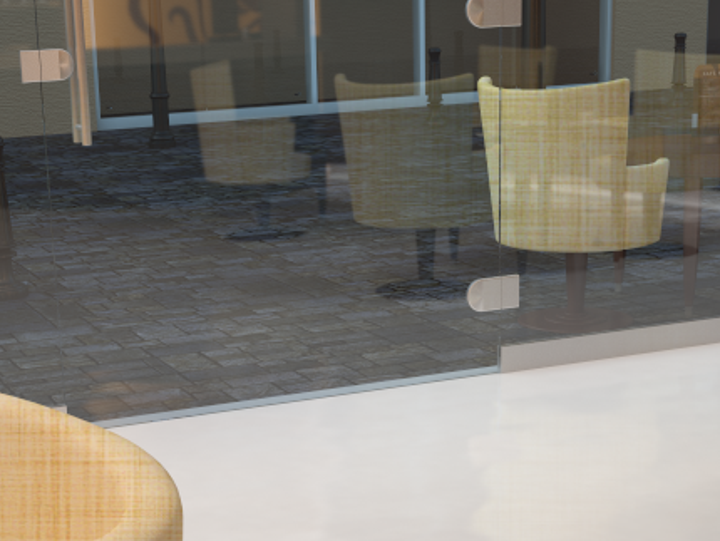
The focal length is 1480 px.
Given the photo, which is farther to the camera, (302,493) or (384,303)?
(384,303)

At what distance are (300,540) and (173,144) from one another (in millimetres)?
1574

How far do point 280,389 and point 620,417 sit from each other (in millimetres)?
1150

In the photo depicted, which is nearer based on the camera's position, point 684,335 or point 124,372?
point 124,372

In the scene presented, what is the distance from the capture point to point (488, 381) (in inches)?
213

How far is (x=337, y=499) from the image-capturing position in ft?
13.7

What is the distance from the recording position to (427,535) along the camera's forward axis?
3.87 meters

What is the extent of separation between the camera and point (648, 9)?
18.2ft

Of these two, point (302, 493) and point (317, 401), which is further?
point (317, 401)

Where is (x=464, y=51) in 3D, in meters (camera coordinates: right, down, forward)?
(0.35, -0.75, 5.26)

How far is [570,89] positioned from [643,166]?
439 millimetres

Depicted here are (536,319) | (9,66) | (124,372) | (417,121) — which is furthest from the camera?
(536,319)

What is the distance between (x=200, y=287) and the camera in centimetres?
497

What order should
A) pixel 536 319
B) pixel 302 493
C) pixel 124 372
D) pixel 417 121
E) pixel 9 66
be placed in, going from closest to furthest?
pixel 302 493 → pixel 9 66 → pixel 124 372 → pixel 417 121 → pixel 536 319

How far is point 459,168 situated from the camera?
210 inches

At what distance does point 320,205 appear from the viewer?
16.8 feet

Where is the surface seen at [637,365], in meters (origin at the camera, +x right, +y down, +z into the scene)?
(1.02, 0.36, 5.60)

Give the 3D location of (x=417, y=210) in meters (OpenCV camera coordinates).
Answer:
(0.20, -0.21, 5.28)

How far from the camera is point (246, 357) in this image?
16.7 feet

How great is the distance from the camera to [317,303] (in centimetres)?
517

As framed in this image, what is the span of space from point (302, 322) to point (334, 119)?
2.29ft

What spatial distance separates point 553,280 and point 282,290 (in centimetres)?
108

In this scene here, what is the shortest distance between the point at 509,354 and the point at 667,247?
29.8 inches
